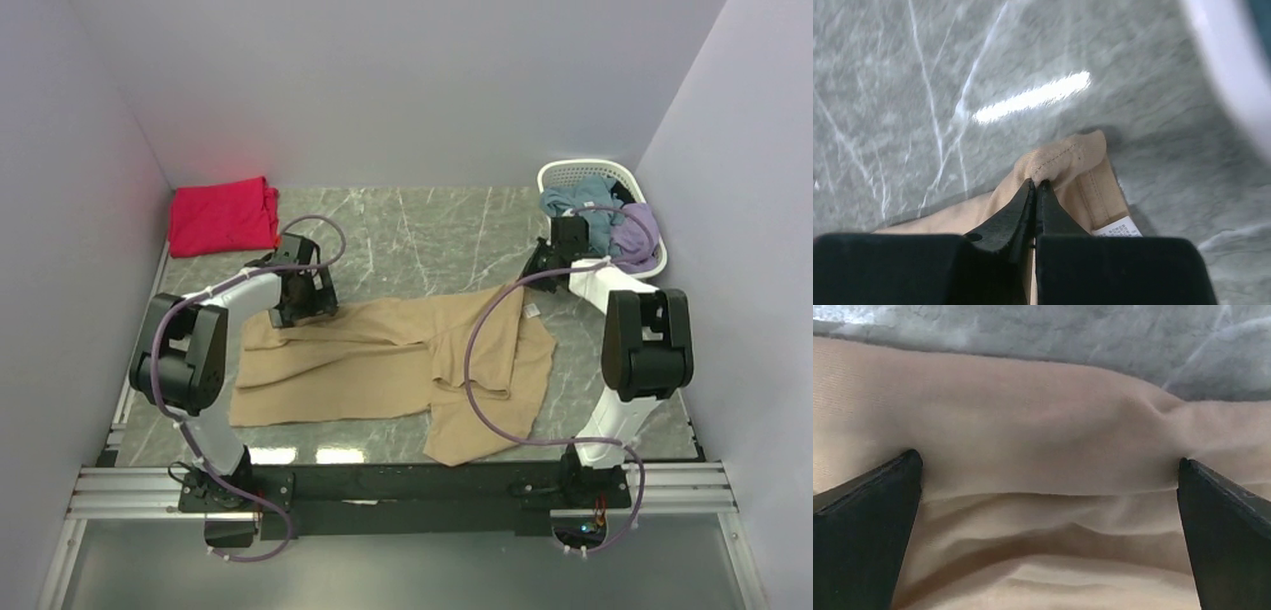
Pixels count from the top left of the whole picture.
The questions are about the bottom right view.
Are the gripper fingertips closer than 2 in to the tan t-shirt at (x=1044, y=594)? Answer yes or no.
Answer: No
